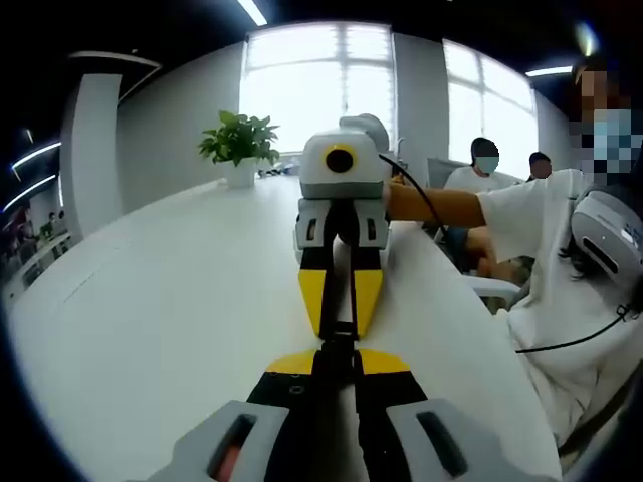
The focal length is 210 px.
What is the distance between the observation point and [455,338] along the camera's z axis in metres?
0.135

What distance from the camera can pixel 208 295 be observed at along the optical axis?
18.9cm

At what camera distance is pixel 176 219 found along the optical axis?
1.510 feet

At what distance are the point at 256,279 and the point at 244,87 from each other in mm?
2537

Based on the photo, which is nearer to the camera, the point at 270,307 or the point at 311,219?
the point at 270,307

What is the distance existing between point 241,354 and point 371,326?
0.326 feet

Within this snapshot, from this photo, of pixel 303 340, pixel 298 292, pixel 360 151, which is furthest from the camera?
pixel 298 292

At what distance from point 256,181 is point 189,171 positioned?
5.897 ft

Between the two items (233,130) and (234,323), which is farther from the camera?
(233,130)

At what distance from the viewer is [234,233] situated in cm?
34.2

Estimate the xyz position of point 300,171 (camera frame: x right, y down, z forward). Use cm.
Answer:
(-2.9, -7.9, 19.4)

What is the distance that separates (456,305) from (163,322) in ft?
0.906

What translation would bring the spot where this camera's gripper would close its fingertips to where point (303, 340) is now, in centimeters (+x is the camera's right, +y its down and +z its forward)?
(-1.7, 1.3, 2.1)

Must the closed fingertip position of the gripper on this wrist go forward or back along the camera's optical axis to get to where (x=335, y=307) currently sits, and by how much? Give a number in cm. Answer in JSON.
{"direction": "forward", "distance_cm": 5.4}

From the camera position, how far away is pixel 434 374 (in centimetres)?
11.1

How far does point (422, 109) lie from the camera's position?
183.6 cm

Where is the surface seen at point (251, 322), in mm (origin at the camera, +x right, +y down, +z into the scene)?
(-65, 57, 160)

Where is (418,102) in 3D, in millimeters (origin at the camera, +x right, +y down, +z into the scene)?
(986, -1688, 1798)

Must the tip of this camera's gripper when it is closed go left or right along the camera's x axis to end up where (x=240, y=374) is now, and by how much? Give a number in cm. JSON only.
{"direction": "left", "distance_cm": 5.7}

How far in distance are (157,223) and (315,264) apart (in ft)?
1.837

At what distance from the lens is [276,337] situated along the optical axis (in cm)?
14.7

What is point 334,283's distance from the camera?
0.690 ft

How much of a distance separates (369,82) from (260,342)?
2.561 m

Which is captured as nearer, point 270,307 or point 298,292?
point 270,307

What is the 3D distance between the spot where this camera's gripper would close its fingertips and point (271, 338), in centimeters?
4.9

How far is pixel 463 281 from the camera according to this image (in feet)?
0.666

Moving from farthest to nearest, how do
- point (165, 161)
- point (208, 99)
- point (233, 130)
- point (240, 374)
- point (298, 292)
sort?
point (165, 161) > point (208, 99) > point (233, 130) > point (298, 292) > point (240, 374)
